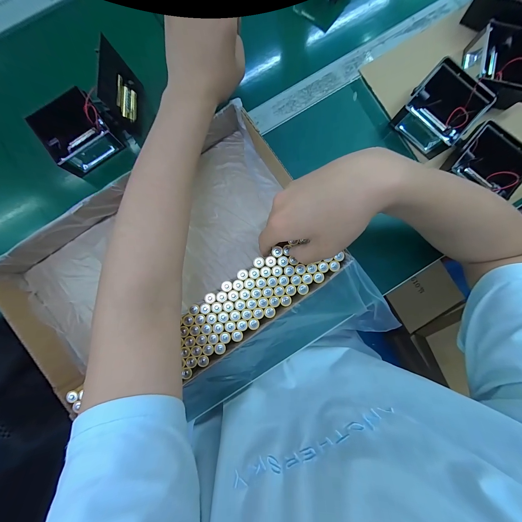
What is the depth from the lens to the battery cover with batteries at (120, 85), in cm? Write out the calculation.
Edges: (101, 33), (138, 136)
True size parallel to the image plane ≈ 15.0 cm
Apparent size = √((138 − 101)² + (136 − 33)²) = 109 px
Focal length ≈ 230 px
Depth = focal length × true size ÷ apparent size = 230 × 15.0 ÷ 109 = 31.7 cm
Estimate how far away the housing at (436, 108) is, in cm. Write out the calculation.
Edges: (472, 77), (410, 143)
True size parallel to the image plane ≈ 12.8 cm
Apparent size = √((472 − 410)² + (143 − 77)²) = 91 px
Depth = focal length × true size ÷ apparent size = 230 × 12.8 ÷ 91 = 32.4 cm
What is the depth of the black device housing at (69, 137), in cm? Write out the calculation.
Edges: (51, 101), (98, 165)
True size parallel to the image plane ≈ 11.3 cm
Apparent size = √((98 − 51)² + (165 − 101)²) = 79 px
Depth = focal length × true size ÷ apparent size = 230 × 11.3 ÷ 79 = 32.9 cm
